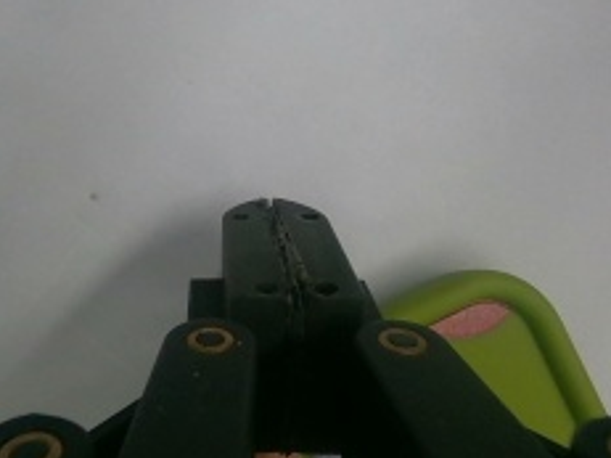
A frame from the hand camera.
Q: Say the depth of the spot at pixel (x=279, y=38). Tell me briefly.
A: Its depth is about 5.0 inches.
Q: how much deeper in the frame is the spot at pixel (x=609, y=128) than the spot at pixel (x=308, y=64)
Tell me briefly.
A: The spot at pixel (x=609, y=128) is farther by 0.9 inches.
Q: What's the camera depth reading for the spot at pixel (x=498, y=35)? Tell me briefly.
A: Roughly 5.7 inches from the viewpoint.
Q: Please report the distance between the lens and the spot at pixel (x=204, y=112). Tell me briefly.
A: About 4.7 inches from the camera.
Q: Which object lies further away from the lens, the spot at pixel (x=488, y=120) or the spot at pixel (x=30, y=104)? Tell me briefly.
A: It's the spot at pixel (x=488, y=120).
